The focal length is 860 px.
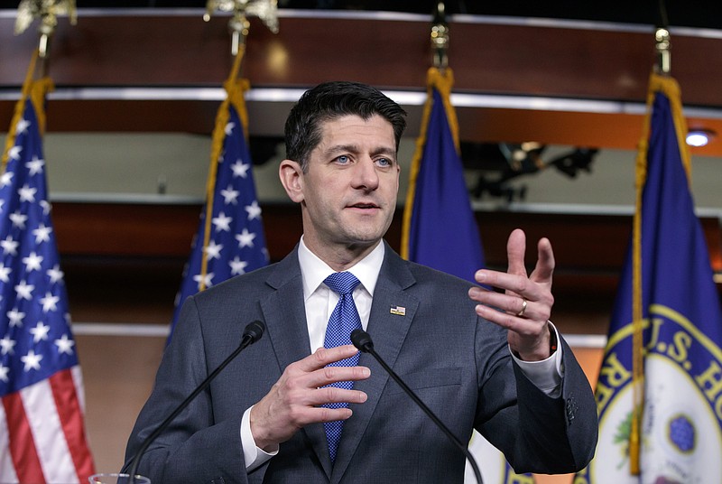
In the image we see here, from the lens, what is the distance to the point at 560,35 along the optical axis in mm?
3291

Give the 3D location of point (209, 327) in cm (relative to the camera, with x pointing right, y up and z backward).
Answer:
(-32, -18, -184)

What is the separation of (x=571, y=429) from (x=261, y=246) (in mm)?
2029

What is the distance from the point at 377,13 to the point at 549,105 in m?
0.75

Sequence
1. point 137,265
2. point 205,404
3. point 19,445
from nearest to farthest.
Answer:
point 205,404 < point 19,445 < point 137,265

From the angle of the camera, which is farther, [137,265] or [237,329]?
[137,265]

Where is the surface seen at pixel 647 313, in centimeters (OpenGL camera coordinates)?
(102, -26, -306)

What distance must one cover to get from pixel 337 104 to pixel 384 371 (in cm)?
58

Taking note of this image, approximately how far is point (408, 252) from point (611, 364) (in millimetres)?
832

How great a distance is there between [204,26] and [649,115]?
68.1 inches

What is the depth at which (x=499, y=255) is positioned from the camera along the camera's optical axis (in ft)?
15.0

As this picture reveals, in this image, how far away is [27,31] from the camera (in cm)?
341

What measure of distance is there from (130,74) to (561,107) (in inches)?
64.8

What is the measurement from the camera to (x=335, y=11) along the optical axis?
3377 millimetres

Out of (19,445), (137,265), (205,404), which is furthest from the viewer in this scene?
(137,265)

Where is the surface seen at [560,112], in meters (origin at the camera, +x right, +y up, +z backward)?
(0.76, 0.49, -3.26)

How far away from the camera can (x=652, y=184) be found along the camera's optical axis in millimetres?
3211

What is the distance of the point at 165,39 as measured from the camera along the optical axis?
331 centimetres

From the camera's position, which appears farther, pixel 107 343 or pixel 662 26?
pixel 107 343

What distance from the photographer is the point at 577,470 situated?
161 cm

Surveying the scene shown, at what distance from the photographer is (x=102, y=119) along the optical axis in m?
3.54

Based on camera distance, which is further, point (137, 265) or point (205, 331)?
point (137, 265)

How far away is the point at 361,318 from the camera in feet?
5.88
